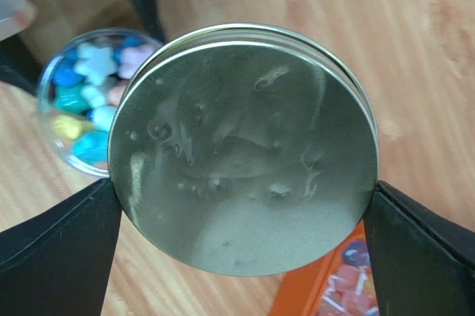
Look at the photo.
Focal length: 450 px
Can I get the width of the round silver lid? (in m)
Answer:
The round silver lid is approximately 0.079 m in width.
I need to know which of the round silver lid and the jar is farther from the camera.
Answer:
When the round silver lid and the jar are compared by camera distance, the farther is the jar.
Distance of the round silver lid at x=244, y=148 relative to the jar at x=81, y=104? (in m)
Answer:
Measured point to point, the jar and the round silver lid are 0.163 m apart.
